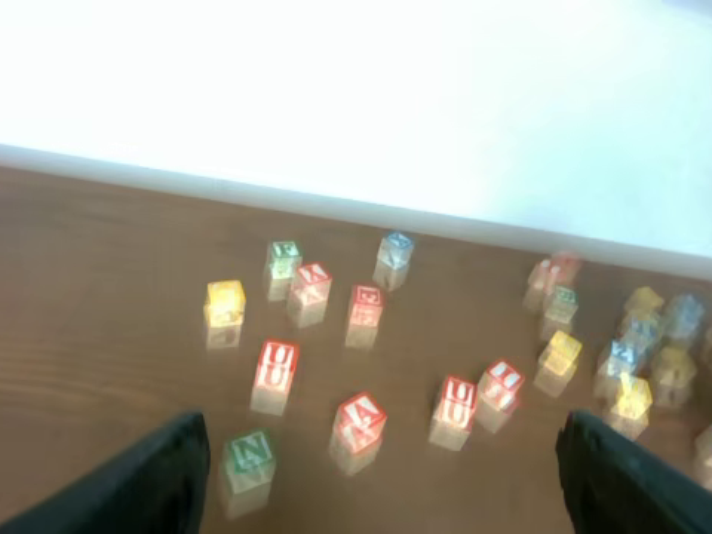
After a horizontal mirror of the image, is the airplane-sided cube at (x=451, y=427) found to the left or right of the red-lettered cube at (x=279, y=353)?
left

An arm moving in from the image's right side grabs the first object it reaches horizontally. Which is it, the airplane-sided cube at (x=451, y=427) or the red-lettered cube at (x=279, y=353)?
the airplane-sided cube

